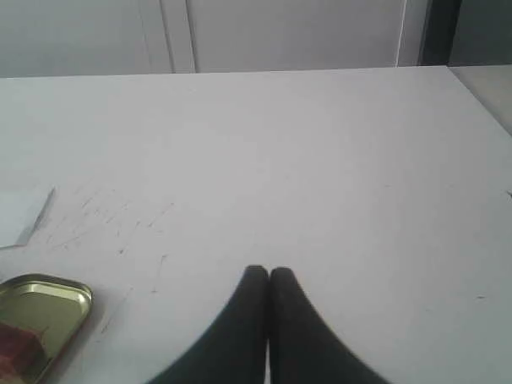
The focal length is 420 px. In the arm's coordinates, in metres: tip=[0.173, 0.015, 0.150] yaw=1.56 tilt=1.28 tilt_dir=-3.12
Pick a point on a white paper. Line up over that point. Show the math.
White paper: at (21, 206)
Spot straight below the gripper: below the image
Offset right in the image ≈ -0.269 m
Offset up in the image ≈ 0.253 m
Image right, in the arm's axes = (cos(yaw), sin(yaw)) = (cos(1.56), sin(1.56)) = (0.011, 1.000)
Image up, in the arm's axes = (-sin(yaw), cos(yaw)) = (-1.000, 0.011)
Move = offset right × image right + offset up × image up = -0.269 × (0.011, 1.000) + 0.253 × (-1.000, 0.011) = (-0.256, -0.266) m
Goal = tip + move = (0.173, 0.015) + (-0.256, -0.266) = (-0.083, -0.251) m
Distance to move = √((-0.256)² + (-0.266)²) = 0.369 m
Lined up already (within 0.02 m)? 0.369 ≥ 0.02, so no
